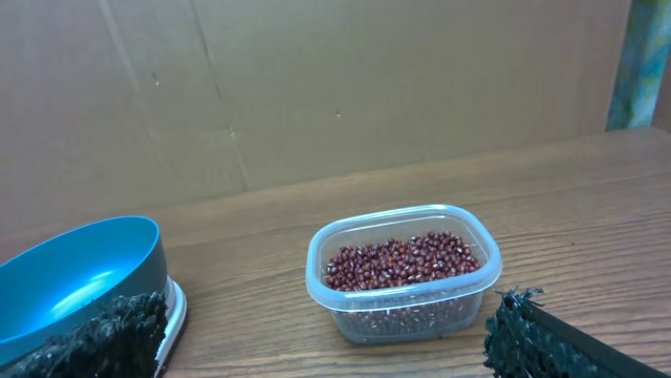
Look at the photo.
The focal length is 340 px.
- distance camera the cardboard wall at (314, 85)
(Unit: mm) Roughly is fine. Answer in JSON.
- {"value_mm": 580}
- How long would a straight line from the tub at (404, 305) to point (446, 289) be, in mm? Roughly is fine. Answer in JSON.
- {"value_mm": 33}
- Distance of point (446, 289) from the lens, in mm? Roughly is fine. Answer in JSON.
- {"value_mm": 250}
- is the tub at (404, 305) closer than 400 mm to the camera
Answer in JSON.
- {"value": true}
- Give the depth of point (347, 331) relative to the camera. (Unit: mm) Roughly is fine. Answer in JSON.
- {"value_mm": 290}
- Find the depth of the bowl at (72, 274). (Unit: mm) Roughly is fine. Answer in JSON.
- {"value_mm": 369}
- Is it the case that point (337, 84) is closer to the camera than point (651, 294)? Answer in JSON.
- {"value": false}
